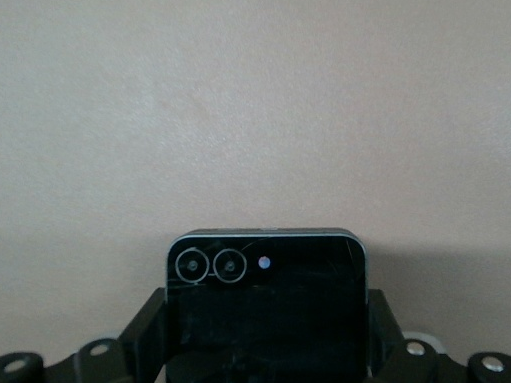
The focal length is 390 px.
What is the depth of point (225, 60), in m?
0.183
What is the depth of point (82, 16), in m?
0.181
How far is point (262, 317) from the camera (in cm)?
13.6
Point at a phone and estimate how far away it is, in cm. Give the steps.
Location: (266, 308)
Edges: (167, 311), (367, 311)
Size in the image = 367 - 167 = 200 px
Physical size ~ 7.1 cm
Depth = focal length * physical size / size in the image = 390 * 7.1 / 200 = 13.8 cm
